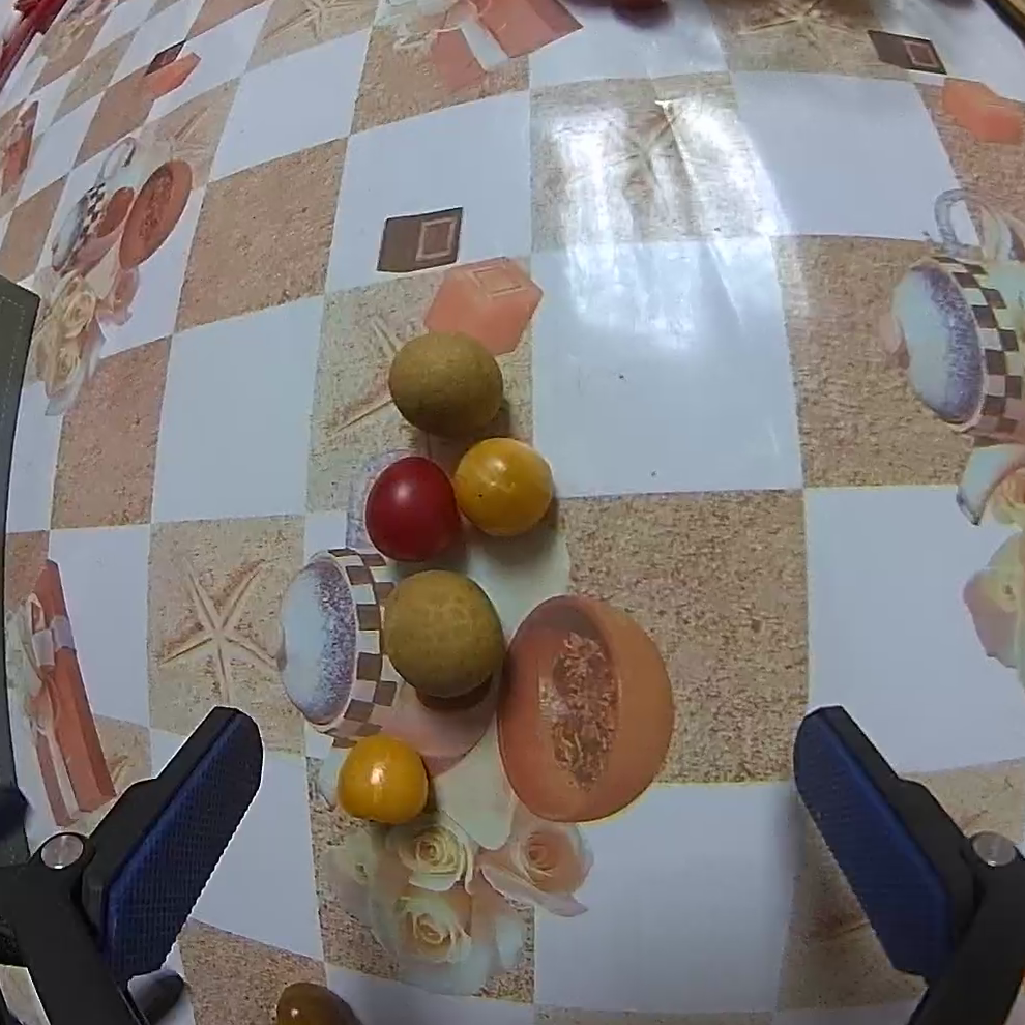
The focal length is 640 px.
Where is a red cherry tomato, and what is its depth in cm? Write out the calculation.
Position in the image: (411, 515)
Edges: (398, 460), (423, 560)
Apparent span = √((423 − 398)² + (560 − 460)²) = 103 px
True span ≈ 2.3 cm
Distance from the camera = focal length × true span / apparent span = 640 × 2.3 / 103 = 14.3 cm
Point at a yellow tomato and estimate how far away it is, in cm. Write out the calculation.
Position in the image: (502, 482)
Edges: (468, 451), (538, 521)
Apparent span = √((538 − 468)² + (521 − 451)²) = 99 px
True span ≈ 2.2 cm
Distance from the camera = focal length × true span / apparent span = 640 × 2.2 / 99 = 14.2 cm
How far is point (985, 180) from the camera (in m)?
0.128
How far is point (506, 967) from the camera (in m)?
0.138
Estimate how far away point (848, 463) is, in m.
0.133
